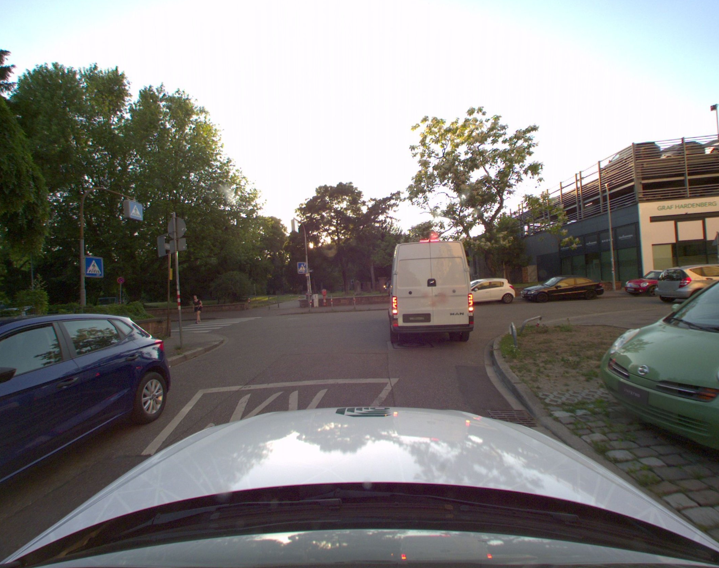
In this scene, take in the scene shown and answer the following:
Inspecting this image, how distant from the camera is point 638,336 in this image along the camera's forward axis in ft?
11.4

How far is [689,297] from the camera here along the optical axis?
374cm

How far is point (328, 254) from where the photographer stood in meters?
41.8

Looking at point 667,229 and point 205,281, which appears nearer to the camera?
point 667,229

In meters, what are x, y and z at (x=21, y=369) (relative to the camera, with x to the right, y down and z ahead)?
(-2.52, 0.63, 2.45)

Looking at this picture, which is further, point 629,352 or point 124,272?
point 124,272

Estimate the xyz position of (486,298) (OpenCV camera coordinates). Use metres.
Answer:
(7.64, 0.87, 19.87)

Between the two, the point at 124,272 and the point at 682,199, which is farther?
the point at 124,272

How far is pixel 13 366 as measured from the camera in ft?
7.85

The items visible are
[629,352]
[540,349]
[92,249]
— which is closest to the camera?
[629,352]

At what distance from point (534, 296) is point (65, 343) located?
20938mm

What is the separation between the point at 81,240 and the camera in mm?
12668

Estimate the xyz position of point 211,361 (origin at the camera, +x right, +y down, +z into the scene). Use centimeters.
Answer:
(-350, 179, 777)

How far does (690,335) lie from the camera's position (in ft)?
10.1

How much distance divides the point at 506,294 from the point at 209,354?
16958 mm

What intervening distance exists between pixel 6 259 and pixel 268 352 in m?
39.0

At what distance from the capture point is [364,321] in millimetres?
14089

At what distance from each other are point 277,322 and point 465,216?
44.1ft

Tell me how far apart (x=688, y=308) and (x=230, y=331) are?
558 inches

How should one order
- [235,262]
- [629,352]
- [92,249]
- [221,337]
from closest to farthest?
[629,352], [221,337], [92,249], [235,262]

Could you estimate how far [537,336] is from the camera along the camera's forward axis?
322 inches

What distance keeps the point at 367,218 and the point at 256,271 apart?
17.7m

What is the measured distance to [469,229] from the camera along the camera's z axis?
21064 mm
